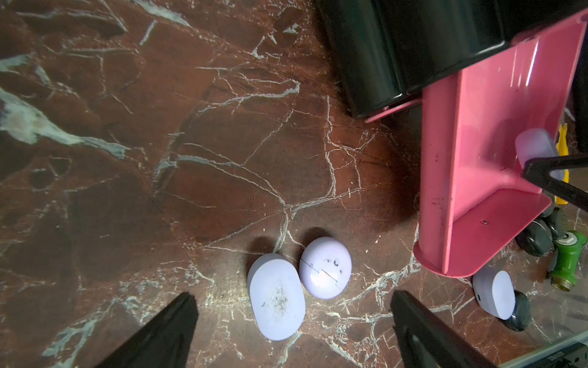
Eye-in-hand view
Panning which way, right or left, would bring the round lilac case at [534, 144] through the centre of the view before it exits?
right

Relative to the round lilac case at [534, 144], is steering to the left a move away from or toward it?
away from

